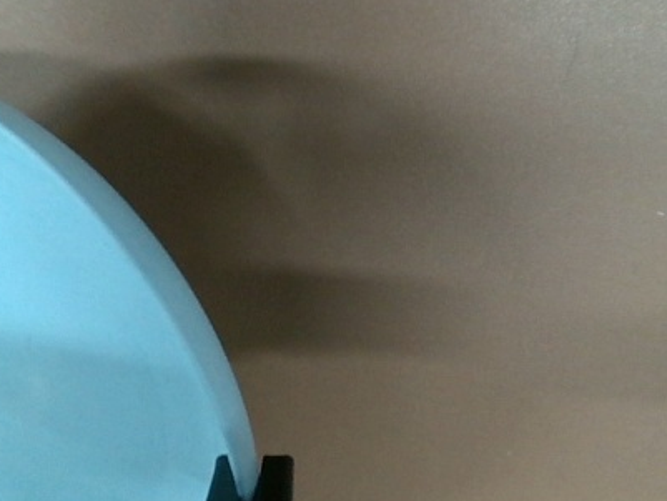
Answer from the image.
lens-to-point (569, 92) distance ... 19.5 cm
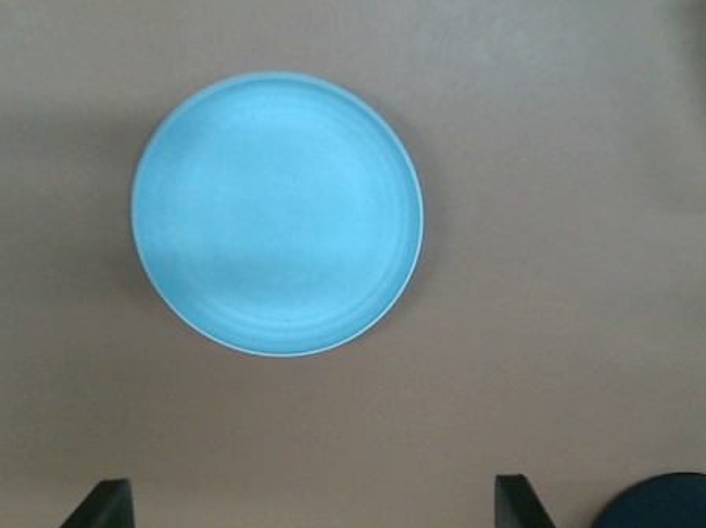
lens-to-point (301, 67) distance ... 41.0 cm
